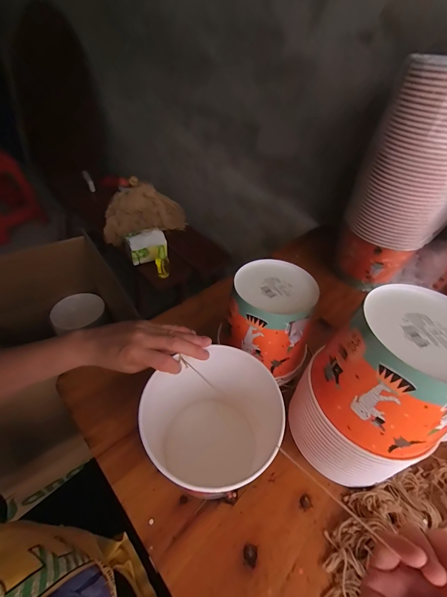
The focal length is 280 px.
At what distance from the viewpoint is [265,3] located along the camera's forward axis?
38.27 inches

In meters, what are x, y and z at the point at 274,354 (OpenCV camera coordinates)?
(0.079, 0.086, 0.427)

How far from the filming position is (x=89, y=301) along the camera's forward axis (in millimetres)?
924

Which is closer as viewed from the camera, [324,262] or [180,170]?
[324,262]

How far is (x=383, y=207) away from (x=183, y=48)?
3.245ft

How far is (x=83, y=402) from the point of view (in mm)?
442

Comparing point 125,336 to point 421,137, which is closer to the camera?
point 125,336

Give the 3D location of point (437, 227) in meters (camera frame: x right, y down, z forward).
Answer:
(0.420, -0.139, 0.544)

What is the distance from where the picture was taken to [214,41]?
3.324ft

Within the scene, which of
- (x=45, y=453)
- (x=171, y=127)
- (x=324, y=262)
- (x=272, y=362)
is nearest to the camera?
(x=272, y=362)

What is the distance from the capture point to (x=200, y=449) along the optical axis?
0.404 metres

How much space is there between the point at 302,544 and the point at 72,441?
0.528 metres

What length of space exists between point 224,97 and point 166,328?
1214 mm

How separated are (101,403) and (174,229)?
0.868 m

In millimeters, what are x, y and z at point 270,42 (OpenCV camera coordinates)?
(179, -983, 1064)

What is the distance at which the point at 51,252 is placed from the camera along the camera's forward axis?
751 mm

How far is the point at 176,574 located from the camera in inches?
12.25

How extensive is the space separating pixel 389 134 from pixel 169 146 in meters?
1.109

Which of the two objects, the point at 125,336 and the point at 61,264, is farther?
the point at 61,264

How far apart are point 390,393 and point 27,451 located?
0.669 m

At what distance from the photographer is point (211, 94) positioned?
45.93 inches

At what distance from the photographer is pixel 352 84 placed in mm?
708

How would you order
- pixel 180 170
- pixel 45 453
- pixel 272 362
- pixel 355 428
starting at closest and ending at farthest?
1. pixel 355 428
2. pixel 272 362
3. pixel 45 453
4. pixel 180 170
